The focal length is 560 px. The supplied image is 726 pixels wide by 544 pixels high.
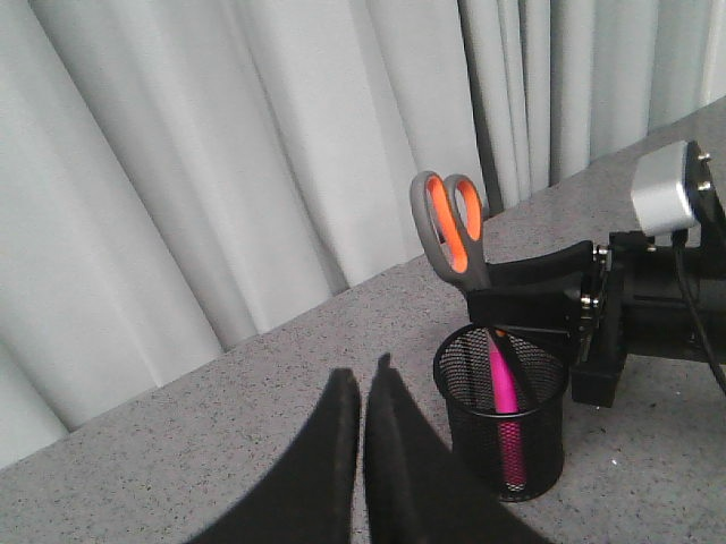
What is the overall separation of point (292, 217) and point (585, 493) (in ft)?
1.14

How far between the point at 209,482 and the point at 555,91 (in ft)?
1.96

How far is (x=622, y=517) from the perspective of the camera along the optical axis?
0.37 meters

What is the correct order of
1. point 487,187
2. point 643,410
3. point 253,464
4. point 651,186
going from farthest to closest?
point 487,187 > point 253,464 > point 643,410 > point 651,186

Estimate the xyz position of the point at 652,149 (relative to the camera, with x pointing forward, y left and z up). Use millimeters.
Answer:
(763, -391, 136)

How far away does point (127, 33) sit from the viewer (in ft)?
1.43

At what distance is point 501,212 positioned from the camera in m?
0.71

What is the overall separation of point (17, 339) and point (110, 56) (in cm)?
26.0

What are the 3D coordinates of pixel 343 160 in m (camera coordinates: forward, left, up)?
(0.560, 0.021, 0.089)

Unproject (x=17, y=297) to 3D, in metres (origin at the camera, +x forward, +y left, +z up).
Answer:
(0.480, 0.294, -0.041)

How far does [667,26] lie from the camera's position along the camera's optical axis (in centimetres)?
75.4

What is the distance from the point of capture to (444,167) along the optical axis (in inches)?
26.59

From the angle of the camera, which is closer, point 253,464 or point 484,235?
point 253,464

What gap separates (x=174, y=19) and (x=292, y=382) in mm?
328

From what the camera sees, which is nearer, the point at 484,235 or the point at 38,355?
the point at 38,355

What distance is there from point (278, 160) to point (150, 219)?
13.0 centimetres

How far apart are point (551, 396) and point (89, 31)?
0.42 m

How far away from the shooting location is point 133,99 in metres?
0.46

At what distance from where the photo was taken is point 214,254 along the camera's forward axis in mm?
548

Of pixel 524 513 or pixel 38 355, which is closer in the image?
pixel 524 513

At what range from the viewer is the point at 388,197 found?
600 millimetres

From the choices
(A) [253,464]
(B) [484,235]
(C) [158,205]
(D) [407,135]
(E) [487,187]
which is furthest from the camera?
(E) [487,187]

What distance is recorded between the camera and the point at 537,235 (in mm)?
653
